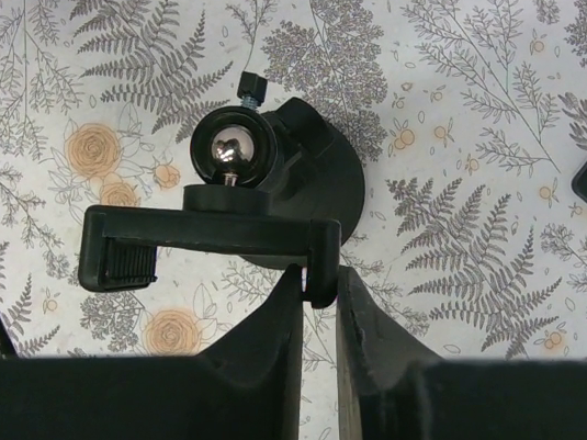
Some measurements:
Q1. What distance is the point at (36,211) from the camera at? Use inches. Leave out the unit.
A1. 14

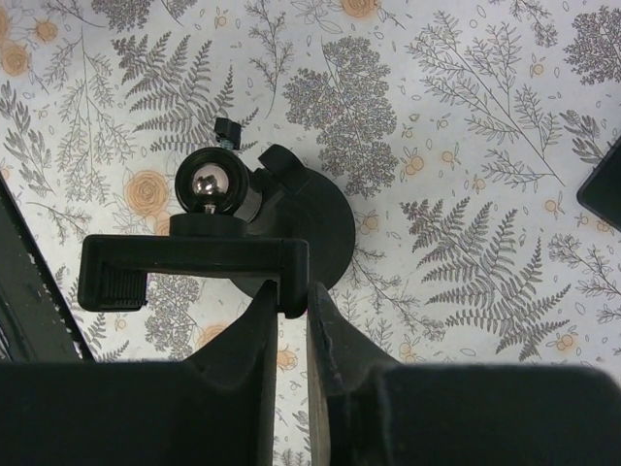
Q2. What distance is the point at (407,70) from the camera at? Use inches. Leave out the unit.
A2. 13

